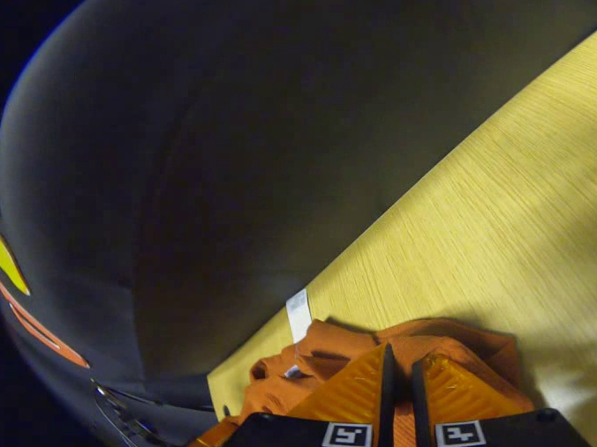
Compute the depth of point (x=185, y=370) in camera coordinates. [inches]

19.5 in

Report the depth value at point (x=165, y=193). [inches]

6.9 in

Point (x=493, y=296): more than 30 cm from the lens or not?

no

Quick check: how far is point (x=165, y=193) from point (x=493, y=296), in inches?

9.0 in

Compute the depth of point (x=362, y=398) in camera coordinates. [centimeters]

8.5 cm

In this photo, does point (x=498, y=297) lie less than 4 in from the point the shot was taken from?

no

